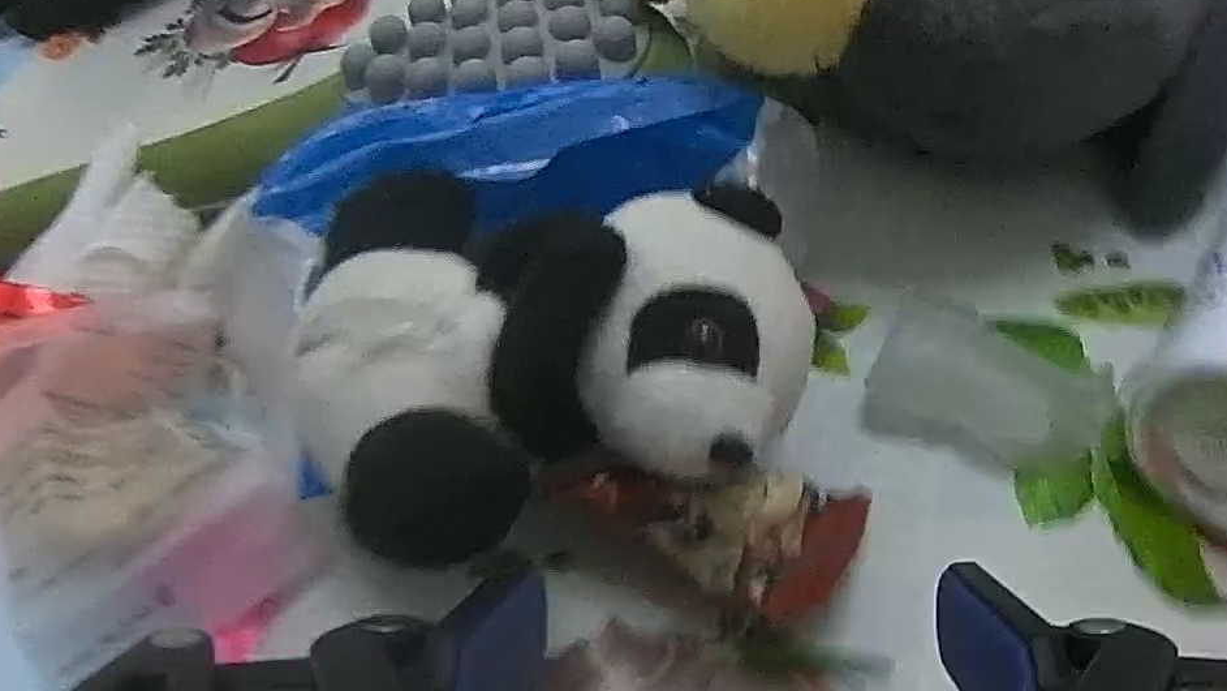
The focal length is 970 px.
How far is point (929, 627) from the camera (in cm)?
21.4
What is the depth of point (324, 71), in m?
0.354
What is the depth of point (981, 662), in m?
0.109
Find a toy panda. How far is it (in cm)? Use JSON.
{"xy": [453, 359], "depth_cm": 17.2}
